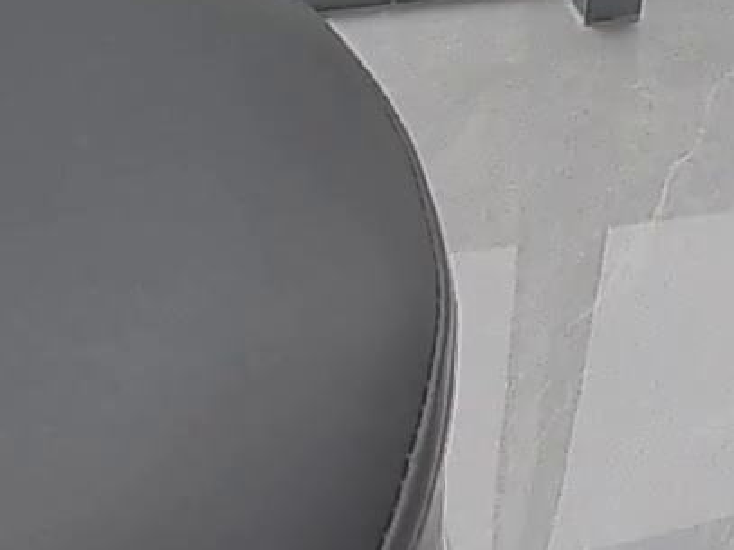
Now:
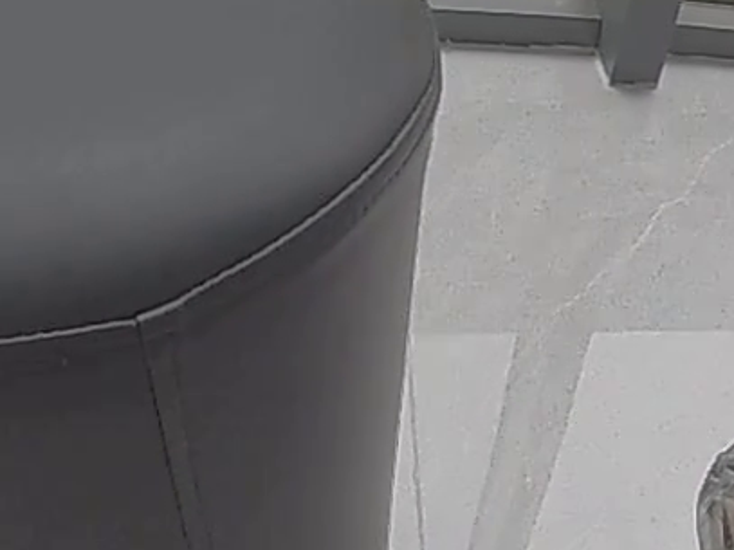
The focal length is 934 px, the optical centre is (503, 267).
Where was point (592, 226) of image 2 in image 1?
[598, 206]
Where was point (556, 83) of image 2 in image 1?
[524, 33]
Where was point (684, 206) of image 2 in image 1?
[697, 163]
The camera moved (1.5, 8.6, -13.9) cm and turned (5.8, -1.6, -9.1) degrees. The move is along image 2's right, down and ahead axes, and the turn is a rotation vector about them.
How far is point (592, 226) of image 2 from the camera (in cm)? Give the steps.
Match in image 1: (598, 206)
Lens distortion: small
With the camera's turn undone = (598, 206) rotated by (-5.8, 1.6, 9.1) degrees = (625, 318)
Parallax in y = 318 - 226 = 92 px
Pixels from centre = 318 - 267 = 51 px
Depth = (focal length · move down - pixels from centre · move ahead) / parallax = (934 · 8.6 - 51 · (-13.9)) / 92 = (8032.4 - (-708.9)) / 92 = 8741.3 / 92 = 95.0 cm
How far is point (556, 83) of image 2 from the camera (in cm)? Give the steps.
Match in image 1: (524, 33)
Lens distortion: small
With the camera's turn undone = (524, 33) rotated by (-5.8, 1.6, 9.1) degrees = (578, 139)
Parallax in y = 139 - 83 = 56 px
Pixels from centre = 139 - 267 = -128 px
Depth = (focal length · move down - pixels from centre · move ahead) / parallax = (934 · 8.6 - (-128) · (-13.9)) / 56 = (8032.4 - 1779.2) / 56 = 6253.2 / 56 = 111.7 cm
